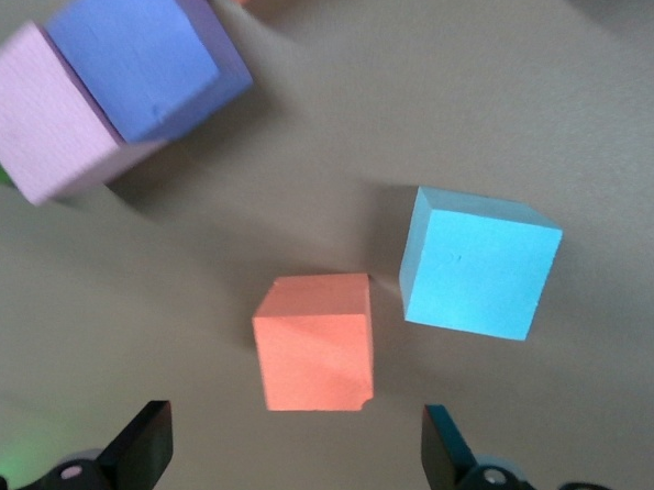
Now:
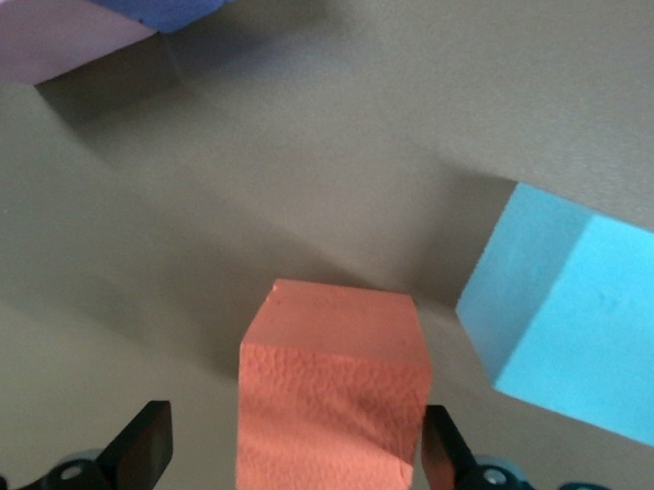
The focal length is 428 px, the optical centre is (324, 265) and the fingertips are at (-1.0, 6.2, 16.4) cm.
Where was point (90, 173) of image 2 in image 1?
[146, 230]
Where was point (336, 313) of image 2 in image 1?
[314, 292]
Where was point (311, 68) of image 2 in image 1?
[270, 141]
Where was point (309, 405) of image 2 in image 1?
[301, 348]
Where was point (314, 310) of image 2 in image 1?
[300, 292]
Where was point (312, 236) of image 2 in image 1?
[295, 245]
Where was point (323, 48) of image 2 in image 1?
[276, 127]
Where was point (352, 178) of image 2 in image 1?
[311, 203]
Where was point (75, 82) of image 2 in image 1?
[129, 177]
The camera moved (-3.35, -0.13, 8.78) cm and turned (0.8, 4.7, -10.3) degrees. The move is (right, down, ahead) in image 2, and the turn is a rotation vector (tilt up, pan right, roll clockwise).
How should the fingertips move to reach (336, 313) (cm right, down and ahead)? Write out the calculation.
Match in image 1: (314, 292)
Lens distortion: small
Without the rotation = (314, 292) rotated by (-0.8, -4.7, 10.3) degrees = (274, 293)
Disparity in x = 274 - 336 = -62 px
Pixels from centre = 274 - 324 = -50 px
Depth = (focal length * move right - pixels from centre * move ahead) / disparity = (428 * (-3.35) - (-50) * 8.78) / (-62) = (-1433.8 - (-439)) / (-62) = -994.8 / (-62) = 16.0 cm
Right of the camera = (x - centre x) * depth / focal length = (336 - 324) * 16.0 / 428 = 0.4 cm
Down from the camera = (y - centre y) * depth / focal length = (313 - 265) * 16.0 / 428 = 1.8 cm
From the fingertips = (right, down, depth) - fingertips = (0.4, 1.8, 16.0) - (-1.0, 6.2, 16.4) = (1.4, -4.4, -0.4) cm
Between the fingers? no
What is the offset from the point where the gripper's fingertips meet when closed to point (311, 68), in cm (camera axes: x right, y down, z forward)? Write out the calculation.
Match in image 1: (270, 141)
Lens distortion: small
Without the rotation = (270, 141) rotated by (-0.8, -4.7, 10.3) degrees = (257, 135)
Disparity in y = 135 - 68 = 67 px
Pixels from centre = 135 - 265 = -130 px
Depth = (focal length * move down - pixels from centre * move ahead) / disparity = (428 * (-0.13) - (-130) * 8.78) / 67 = (-55.64 - (-1141.4)) / 67 = 1085.76 / 67 = 16.2 cm
Right of the camera = (x - centre x) * depth / focal length = (311 - 324) * 16.2 / 428 = -0.5 cm
Down from the camera = (y - centre y) * depth / focal length = (68 - 265) * 16.2 / 428 = -7.5 cm
From the fingertips = (right, down, depth) - fingertips = (-0.5, -7.5, 16.2) - (-1.0, 6.2, 16.4) = (0.5, -13.7, -0.2) cm
Between the fingers? no
